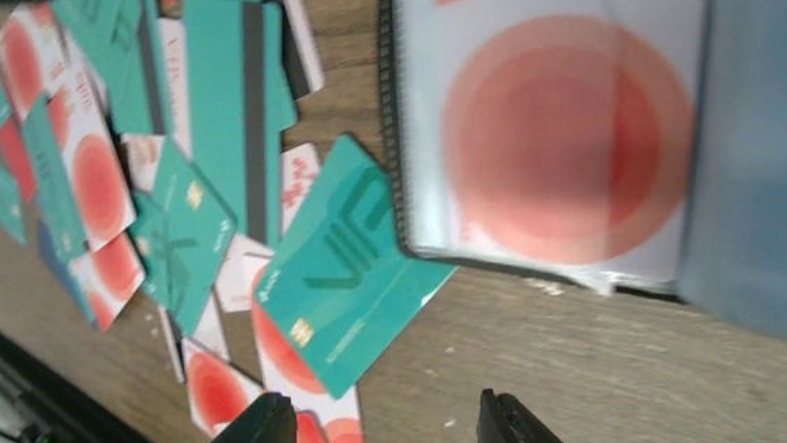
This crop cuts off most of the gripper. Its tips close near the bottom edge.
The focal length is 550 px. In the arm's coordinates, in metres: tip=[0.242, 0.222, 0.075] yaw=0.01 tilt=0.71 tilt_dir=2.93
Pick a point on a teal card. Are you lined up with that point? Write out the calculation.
Teal card: at (342, 290)
Where the gripper would land, going straight down: (543, 307)
Offset right in the picture ≈ -0.069 m
Offset up in the picture ≈ -0.013 m (measured in the arm's xy plane; from this camera angle, the point appears above the landing spot)
Picture right, in the arm's axes = (cos(yaw), sin(yaw)) = (cos(0.01), sin(0.01)) = (1.000, 0.010)
Picture up, in the arm's axes = (-sin(yaw), cos(yaw)) = (-0.010, 1.000)
Move = offset right × picture right + offset up × picture up = -0.069 × (1.000, 0.010) + (-0.013) × (-0.010, 1.000) = (-0.069, -0.014) m
New position = tip + move = (0.242, 0.222) + (-0.069, -0.014) = (0.173, 0.208) m
Distance to move = √((-0.069)² + (-0.014)²) = 0.070 m
Lined up (within 0.02 m)? 0.070 ≥ 0.02, so no
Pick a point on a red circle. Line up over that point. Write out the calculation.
Red circle: at (97, 175)
Where the gripper would land, going straight down: (543, 307)
Offset right in the picture ≈ -0.231 m
Offset up in the picture ≈ 0.006 m
Picture right, in the arm's axes = (cos(yaw), sin(yaw)) = (cos(0.01), sin(0.01)) = (1.000, 0.010)
Picture up, in the arm's axes = (-sin(yaw), cos(yaw)) = (-0.010, 1.000)
Move = offset right × picture right + offset up × picture up = -0.231 × (1.000, 0.010) + 0.006 × (-0.010, 1.000) = (-0.231, 0.004) m
New position = tip + move = (0.242, 0.222) + (-0.231, 0.004) = (0.011, 0.226) m
Distance to move = √((-0.231)² + 0.004²) = 0.231 m
Lined up already (within 0.02 m)? 0.231 ≥ 0.02, so no
